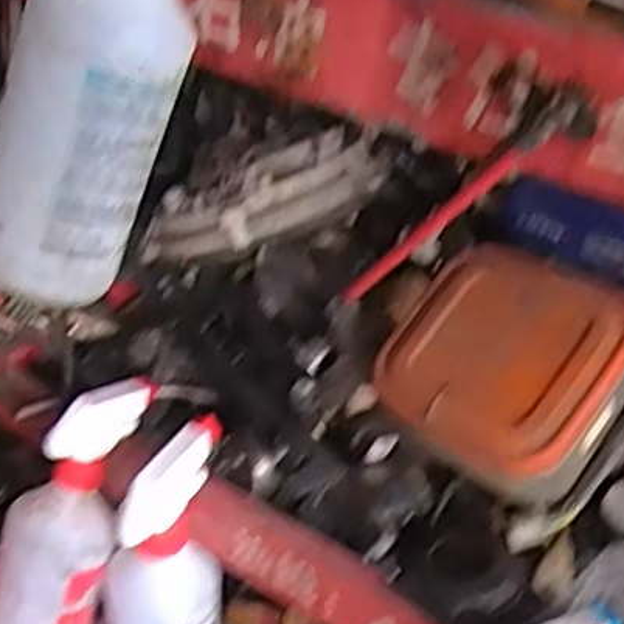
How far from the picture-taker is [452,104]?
35.8 cm

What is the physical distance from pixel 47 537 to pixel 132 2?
354 mm

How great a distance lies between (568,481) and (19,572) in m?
0.34

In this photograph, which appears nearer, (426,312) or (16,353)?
(426,312)

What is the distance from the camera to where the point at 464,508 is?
0.57 meters

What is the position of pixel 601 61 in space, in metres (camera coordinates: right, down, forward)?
(0.096, -0.084, 0.320)

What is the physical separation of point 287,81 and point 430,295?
0.20 metres

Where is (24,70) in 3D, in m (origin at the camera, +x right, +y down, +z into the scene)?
(-0.117, -0.098, 0.366)

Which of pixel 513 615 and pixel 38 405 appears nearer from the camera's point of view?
pixel 513 615

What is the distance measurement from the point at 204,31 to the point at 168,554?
0.32 m

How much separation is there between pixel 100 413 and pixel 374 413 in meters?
0.17

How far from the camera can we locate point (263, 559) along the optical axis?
56.6 cm

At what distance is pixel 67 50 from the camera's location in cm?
35.2

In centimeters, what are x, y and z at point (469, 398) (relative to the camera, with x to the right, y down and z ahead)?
(8.2, 4.5, 49.7)

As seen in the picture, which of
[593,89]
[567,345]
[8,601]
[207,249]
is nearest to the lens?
[593,89]

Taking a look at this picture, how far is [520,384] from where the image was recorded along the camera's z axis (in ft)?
1.62

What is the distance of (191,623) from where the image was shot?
579mm

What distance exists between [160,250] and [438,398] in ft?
0.93

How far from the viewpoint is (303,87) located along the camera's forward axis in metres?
0.39

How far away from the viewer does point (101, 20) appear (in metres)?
0.35

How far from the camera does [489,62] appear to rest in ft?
1.12

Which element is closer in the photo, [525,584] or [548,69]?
[548,69]

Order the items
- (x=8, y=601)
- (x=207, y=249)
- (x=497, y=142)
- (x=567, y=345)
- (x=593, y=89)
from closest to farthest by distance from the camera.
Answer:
(x=593, y=89), (x=497, y=142), (x=567, y=345), (x=8, y=601), (x=207, y=249)
